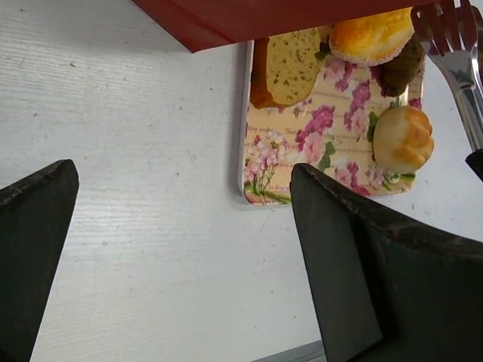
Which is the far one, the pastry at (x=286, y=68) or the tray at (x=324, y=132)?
the tray
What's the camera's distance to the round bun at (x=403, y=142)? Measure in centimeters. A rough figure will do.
~44 cm
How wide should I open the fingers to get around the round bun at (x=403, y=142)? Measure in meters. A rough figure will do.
~0.07 m
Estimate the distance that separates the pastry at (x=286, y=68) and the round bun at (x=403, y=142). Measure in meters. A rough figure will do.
~0.19 m
